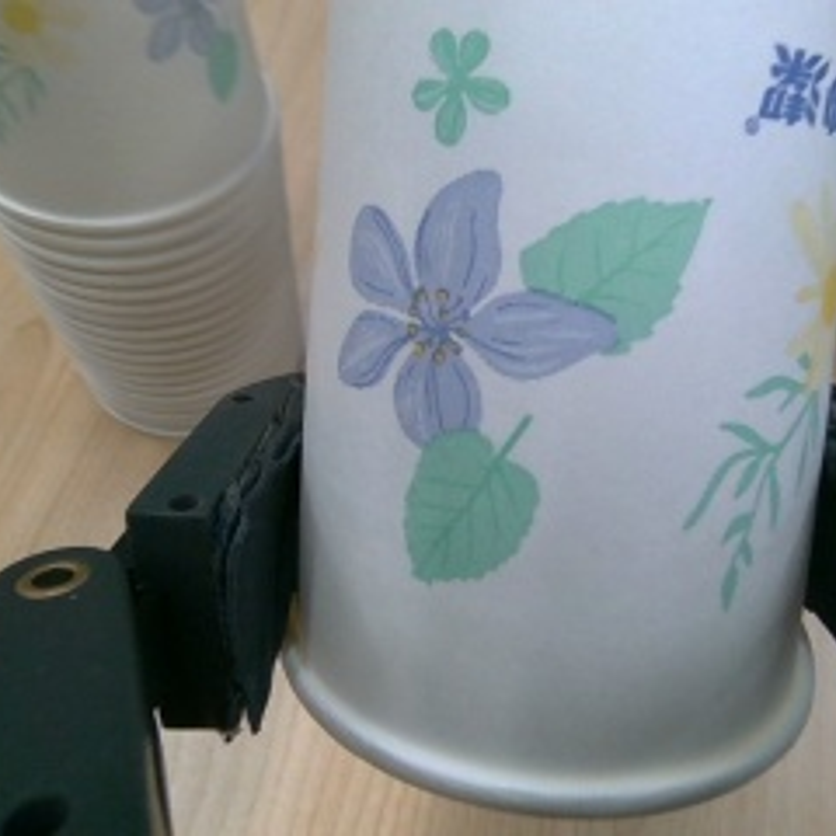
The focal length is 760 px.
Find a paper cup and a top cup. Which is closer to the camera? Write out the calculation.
Paper cup: pixel (590, 182), depth ≈ 6.3 cm
Top cup: pixel (102, 95), depth ≈ 14.0 cm
Compare the depths: 6.3 < 14.0
Closer to the camera: paper cup
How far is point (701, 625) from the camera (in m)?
0.071
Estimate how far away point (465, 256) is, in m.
0.066
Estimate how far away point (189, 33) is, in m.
0.143
